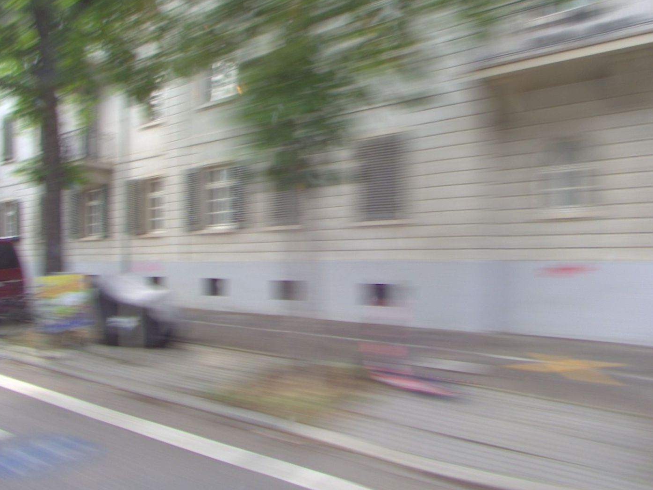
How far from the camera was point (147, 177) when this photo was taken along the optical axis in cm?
1492

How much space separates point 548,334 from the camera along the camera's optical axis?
778 centimetres

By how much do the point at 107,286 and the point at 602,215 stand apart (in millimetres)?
8413

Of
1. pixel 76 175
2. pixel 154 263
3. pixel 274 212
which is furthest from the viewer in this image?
pixel 154 263

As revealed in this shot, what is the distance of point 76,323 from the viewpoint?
800 cm

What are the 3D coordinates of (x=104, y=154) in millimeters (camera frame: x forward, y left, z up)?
(16382, 7558, 2944)

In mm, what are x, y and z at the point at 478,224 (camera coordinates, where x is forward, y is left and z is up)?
(8333, -2831, 360)

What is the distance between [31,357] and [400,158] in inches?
289

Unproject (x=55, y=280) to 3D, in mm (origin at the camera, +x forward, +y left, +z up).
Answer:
(7803, 4374, -568)

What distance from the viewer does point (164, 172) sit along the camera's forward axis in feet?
46.6

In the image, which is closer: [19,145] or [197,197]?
[197,197]

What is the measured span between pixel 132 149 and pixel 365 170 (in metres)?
8.97

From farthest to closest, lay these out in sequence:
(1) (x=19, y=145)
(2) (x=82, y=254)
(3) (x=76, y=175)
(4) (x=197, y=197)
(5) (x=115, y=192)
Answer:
1. (1) (x=19, y=145)
2. (2) (x=82, y=254)
3. (5) (x=115, y=192)
4. (4) (x=197, y=197)
5. (3) (x=76, y=175)

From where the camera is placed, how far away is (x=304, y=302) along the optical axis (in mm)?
5510

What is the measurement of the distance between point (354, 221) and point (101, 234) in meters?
10.8

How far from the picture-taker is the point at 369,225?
9.73 metres

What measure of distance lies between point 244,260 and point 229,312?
1.31m

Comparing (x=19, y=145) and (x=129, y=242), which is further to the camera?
(x=19, y=145)

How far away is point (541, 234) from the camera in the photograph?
312 inches

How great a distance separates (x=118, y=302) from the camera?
7.90 m

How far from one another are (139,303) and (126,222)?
28.4 ft

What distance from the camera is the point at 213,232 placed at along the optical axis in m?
12.6

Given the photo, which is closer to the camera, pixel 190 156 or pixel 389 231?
pixel 389 231
